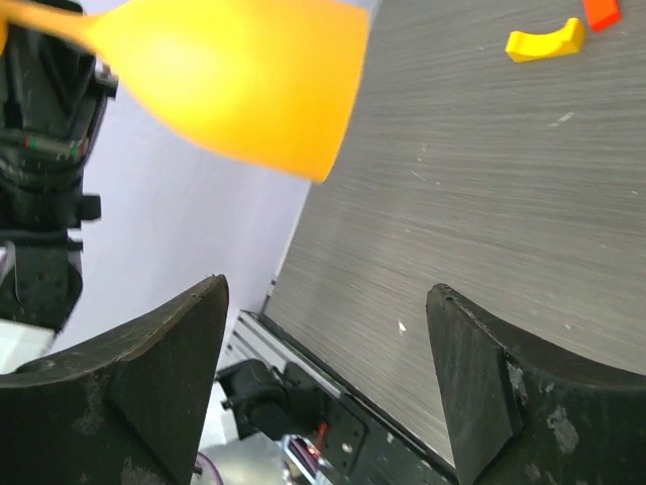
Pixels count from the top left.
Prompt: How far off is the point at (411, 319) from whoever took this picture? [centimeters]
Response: 52.8 centimeters.

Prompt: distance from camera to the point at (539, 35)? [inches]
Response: 18.8 inches.

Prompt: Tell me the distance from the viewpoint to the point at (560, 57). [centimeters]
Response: 46.8 centimeters.

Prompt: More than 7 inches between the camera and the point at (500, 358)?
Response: No.

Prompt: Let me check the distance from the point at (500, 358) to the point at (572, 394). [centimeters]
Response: 2.6 centimeters.

